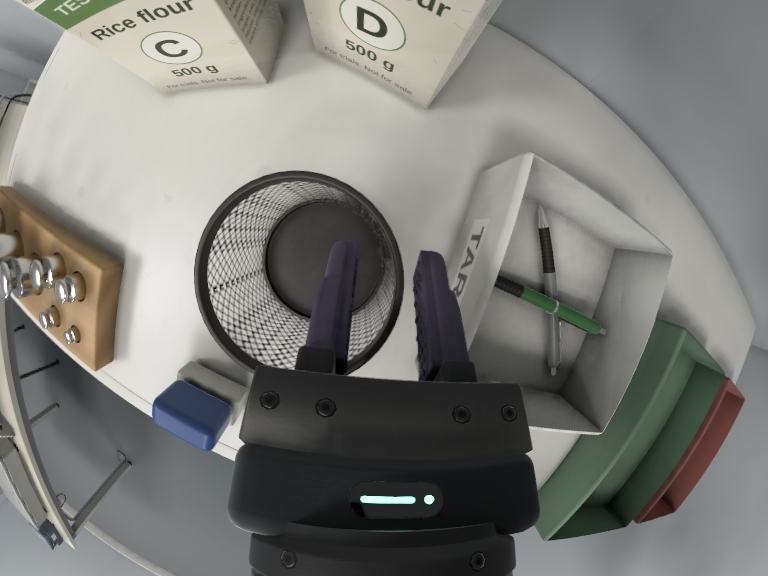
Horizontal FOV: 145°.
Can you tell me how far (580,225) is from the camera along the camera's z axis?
204 mm

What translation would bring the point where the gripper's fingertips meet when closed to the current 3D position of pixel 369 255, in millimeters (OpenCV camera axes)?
(-11, -10, 70)

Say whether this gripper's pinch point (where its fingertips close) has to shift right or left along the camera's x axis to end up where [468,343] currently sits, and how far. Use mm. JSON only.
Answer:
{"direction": "right", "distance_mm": 41}

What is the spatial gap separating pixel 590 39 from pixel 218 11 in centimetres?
24.7

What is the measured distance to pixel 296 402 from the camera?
0.063 metres

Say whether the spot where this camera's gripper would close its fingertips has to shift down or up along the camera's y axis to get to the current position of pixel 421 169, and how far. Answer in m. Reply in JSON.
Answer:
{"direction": "up", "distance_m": 0.069}

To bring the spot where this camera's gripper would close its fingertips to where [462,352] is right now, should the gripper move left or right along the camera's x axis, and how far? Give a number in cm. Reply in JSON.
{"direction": "right", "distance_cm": 2.3}

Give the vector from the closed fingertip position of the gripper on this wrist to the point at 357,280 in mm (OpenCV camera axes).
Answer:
(-19, 7, 72)

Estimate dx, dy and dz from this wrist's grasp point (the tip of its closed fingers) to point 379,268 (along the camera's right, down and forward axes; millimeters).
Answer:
(-4, -1, 72)

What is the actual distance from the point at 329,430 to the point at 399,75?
0.192m

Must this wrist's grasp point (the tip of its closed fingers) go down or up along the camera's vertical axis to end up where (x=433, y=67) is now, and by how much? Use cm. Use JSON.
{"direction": "up", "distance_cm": 10.7}

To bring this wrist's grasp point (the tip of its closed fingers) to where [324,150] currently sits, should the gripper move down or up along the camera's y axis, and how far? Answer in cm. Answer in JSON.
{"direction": "up", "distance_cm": 8.1}

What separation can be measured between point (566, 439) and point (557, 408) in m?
0.099

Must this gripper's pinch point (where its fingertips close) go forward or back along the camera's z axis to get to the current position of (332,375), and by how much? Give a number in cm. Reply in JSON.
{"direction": "back", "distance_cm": 6.1}

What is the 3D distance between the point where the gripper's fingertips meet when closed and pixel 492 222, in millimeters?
66

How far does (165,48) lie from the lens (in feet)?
0.343

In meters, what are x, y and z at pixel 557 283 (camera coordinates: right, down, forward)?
(0.138, -0.004, 0.214)

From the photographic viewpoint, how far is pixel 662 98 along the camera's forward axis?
13.6 cm

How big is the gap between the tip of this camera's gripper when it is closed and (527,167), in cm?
8.5

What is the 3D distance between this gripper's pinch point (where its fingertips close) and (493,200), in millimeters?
77
